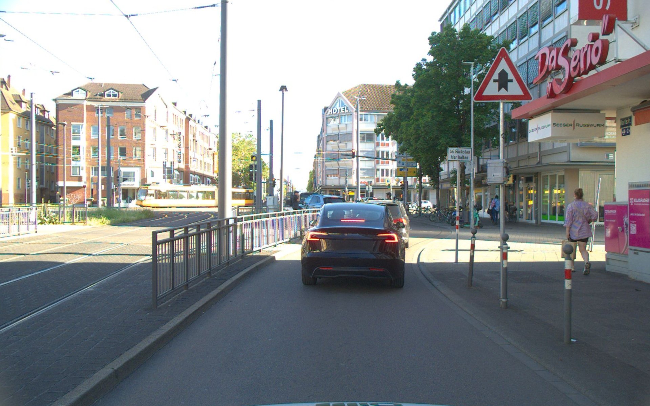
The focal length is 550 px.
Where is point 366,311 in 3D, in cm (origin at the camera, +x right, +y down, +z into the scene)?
(50, 149, 763)

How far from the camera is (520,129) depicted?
3620 cm

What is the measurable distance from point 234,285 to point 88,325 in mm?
3375

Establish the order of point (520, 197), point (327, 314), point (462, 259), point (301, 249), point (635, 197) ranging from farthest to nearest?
point (520, 197), point (301, 249), point (462, 259), point (635, 197), point (327, 314)

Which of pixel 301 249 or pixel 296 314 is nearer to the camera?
pixel 296 314

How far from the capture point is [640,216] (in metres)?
10.1

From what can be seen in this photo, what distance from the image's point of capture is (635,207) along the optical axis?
402 inches

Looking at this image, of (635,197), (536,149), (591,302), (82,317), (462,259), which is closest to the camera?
(82,317)

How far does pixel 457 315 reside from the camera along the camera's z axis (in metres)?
7.45

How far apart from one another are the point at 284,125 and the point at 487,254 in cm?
694

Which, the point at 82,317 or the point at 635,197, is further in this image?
the point at 635,197

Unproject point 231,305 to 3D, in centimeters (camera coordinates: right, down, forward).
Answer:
(-143, 146, 793)

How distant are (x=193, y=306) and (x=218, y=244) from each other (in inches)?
126

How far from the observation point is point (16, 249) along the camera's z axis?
1485cm

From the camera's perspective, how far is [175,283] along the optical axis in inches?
301

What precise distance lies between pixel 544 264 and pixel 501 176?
23577 millimetres

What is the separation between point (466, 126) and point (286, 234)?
19.9 meters

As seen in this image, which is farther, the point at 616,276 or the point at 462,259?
the point at 462,259

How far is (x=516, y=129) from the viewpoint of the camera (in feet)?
120

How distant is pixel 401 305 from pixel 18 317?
5.03 metres

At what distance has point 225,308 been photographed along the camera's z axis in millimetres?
7604

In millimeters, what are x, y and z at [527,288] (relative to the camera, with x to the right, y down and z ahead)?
(3317, 1418, 9190)

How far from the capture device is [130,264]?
11.6m
